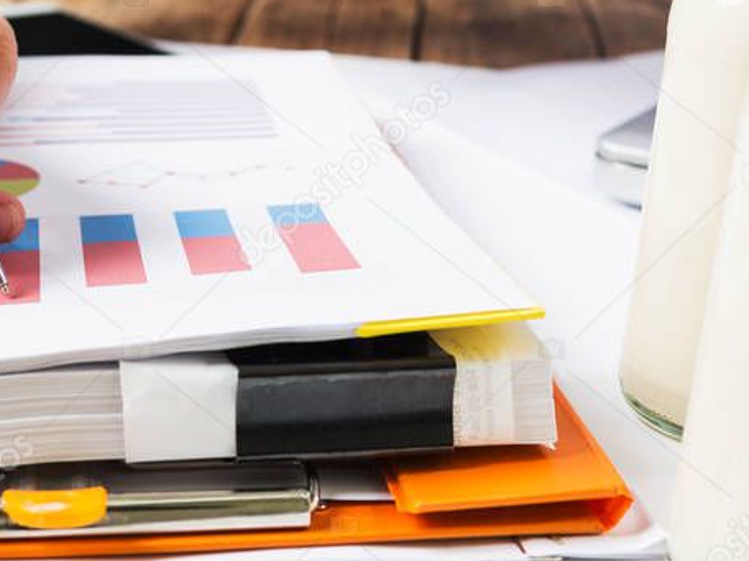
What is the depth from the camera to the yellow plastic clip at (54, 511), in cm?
42.7
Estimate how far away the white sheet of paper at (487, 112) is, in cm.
91.1
